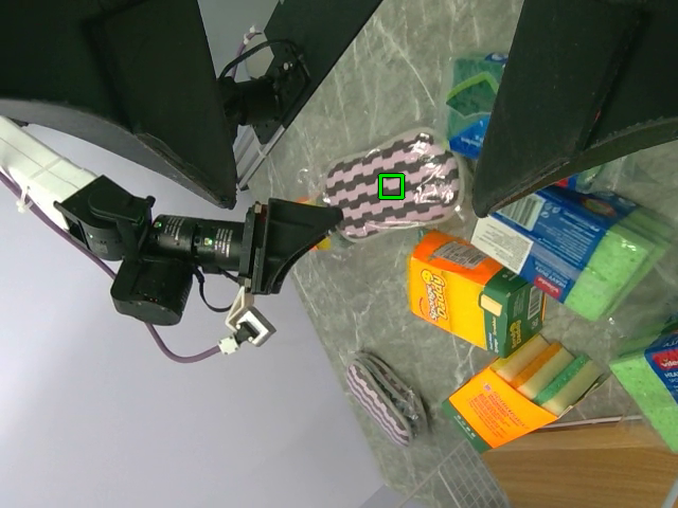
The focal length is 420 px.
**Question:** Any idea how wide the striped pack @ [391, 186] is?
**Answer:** 9.0 centimeters or so.

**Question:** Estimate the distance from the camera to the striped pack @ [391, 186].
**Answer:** 41.9 centimeters, roughly.

